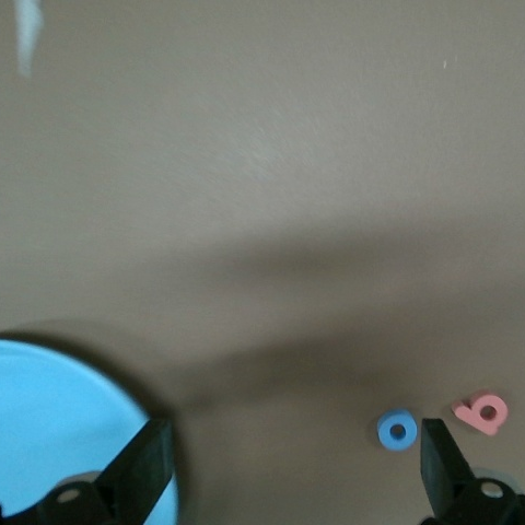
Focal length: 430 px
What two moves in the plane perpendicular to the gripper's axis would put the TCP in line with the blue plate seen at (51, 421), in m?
0.153 m left, 0.038 m down.

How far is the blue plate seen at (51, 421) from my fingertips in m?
0.178 m.

